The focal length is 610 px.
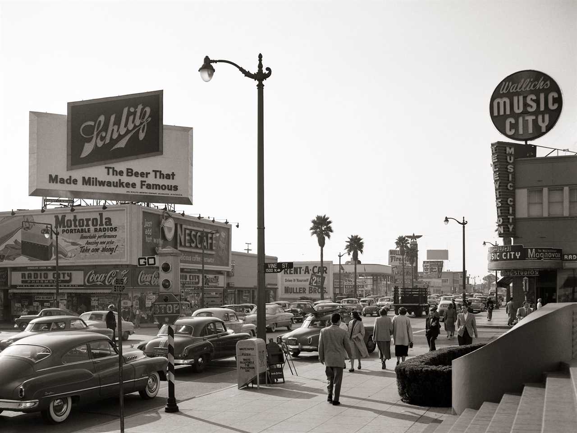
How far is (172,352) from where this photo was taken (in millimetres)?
11828

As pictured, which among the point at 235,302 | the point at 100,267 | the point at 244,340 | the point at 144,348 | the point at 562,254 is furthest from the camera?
the point at 235,302

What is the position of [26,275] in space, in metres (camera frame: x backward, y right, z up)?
(-48.31, -20.71, -4.68)

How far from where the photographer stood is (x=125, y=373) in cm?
1236

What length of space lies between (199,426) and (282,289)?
64143 millimetres

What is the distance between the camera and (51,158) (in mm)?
46781

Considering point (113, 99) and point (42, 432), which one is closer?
point (42, 432)

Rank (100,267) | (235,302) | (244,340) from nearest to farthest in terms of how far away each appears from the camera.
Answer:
1. (244,340)
2. (100,267)
3. (235,302)

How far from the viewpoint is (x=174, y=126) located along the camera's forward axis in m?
50.8

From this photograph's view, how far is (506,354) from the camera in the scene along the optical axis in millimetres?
9398

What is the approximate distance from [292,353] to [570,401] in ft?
49.0

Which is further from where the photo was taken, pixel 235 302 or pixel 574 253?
pixel 235 302

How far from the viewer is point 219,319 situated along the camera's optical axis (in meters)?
19.9

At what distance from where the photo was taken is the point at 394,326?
16500 mm

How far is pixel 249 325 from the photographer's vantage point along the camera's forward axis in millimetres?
26547

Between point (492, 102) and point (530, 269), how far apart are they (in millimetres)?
12616

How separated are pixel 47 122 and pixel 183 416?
40829 millimetres

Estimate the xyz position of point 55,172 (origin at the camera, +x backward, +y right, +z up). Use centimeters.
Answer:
(-4688, -1785, 340)

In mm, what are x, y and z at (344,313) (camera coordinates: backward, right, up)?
(-38969, 3577, -6192)

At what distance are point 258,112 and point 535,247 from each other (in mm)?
28243

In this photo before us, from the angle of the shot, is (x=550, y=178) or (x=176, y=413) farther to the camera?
(x=550, y=178)

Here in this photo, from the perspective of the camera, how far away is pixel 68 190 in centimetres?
4706

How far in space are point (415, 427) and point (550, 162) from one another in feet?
112
